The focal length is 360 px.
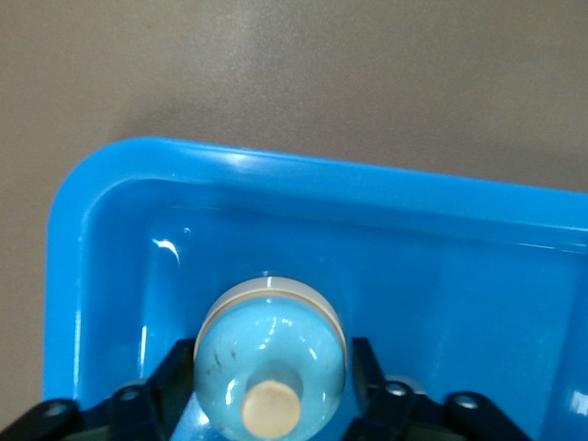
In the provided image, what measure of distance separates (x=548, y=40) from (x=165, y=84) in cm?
15.8

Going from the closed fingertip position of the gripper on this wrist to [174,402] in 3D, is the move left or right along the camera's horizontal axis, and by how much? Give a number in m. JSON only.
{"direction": "left", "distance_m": 0.033}

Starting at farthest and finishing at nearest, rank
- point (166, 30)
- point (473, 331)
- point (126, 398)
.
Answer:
point (473, 331)
point (166, 30)
point (126, 398)

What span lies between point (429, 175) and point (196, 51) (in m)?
0.102

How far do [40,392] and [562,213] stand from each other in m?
0.231

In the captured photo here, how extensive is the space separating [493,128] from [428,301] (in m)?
0.080

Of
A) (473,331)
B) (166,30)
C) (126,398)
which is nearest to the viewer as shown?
(126,398)

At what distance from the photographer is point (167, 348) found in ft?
0.523

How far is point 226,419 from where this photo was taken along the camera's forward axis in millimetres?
122

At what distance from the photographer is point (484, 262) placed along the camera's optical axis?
0.156 meters

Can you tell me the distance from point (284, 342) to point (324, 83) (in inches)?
4.02

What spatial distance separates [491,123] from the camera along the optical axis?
15.0cm

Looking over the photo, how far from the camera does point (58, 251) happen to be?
119 mm

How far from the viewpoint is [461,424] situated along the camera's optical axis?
0.310 feet

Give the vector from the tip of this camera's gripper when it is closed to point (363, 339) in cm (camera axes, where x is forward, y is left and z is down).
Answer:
(-1.5, -3.9, -1.0)

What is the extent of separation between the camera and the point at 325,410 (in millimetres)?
125

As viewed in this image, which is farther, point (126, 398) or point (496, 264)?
point (496, 264)

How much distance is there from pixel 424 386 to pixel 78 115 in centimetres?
19.3

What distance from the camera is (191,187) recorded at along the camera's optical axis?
0.413ft

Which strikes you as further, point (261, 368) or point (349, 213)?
point (349, 213)

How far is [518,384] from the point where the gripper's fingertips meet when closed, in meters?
0.117

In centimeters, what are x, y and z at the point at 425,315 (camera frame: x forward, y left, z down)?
(16.0, -5.8, 4.2)

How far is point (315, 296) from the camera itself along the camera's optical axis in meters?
0.141

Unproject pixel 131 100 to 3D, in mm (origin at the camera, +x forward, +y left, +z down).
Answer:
(144, 67, -49)

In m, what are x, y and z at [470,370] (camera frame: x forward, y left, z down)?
(0.165, -0.082, 0.069)

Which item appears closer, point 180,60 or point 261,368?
point 261,368

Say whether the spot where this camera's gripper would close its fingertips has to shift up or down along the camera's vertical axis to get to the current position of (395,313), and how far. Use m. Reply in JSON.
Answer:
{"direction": "up", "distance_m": 0.019}
